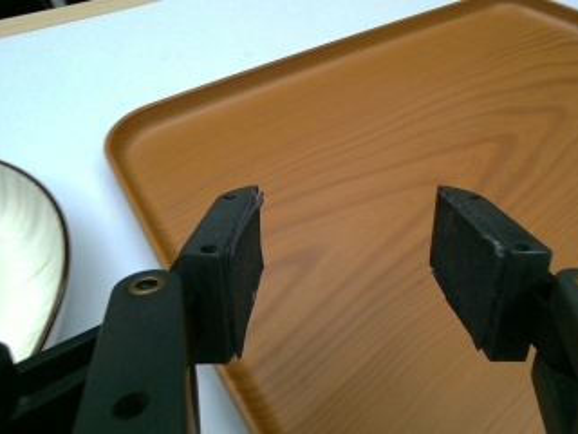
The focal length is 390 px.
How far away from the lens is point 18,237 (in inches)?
7.19

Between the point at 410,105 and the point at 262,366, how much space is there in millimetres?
184

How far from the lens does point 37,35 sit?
1.066 feet

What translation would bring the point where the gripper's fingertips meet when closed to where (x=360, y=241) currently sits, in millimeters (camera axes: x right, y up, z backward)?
(13, -9, -67)

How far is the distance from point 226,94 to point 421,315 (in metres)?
0.182

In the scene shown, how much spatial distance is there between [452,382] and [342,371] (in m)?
0.040

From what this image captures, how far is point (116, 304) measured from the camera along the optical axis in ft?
0.229

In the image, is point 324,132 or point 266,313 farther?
point 324,132

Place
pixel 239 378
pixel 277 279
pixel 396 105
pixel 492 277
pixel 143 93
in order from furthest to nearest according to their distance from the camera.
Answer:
pixel 143 93
pixel 396 105
pixel 277 279
pixel 239 378
pixel 492 277

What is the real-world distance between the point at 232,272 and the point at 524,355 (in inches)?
2.48

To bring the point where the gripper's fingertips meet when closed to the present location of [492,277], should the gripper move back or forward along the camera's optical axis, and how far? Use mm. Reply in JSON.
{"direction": "back", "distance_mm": 34}

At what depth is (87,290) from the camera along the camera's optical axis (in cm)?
17.5

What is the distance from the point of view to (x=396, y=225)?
183 mm

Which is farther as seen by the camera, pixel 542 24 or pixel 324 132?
pixel 542 24

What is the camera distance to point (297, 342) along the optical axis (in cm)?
14.8

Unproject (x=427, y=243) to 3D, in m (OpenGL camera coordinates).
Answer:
(0.064, -0.012, -0.176)

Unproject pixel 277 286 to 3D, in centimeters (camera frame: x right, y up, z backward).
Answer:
(-0.5, -2.9, -16.4)

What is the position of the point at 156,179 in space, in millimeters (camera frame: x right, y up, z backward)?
(-68, 19, -210)

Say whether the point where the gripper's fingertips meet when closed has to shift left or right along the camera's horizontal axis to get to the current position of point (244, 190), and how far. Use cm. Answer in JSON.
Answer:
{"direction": "left", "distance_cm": 3.1}

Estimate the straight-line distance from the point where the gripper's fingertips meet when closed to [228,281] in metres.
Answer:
0.046

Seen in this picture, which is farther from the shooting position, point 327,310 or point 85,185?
point 85,185

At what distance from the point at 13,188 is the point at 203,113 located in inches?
4.21

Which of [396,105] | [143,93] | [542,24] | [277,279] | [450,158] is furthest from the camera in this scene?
[542,24]

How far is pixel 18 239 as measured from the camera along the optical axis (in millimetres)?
182

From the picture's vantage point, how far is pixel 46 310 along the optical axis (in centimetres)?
15.7

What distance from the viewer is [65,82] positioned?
0.280 meters

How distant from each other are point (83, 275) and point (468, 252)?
0.162m
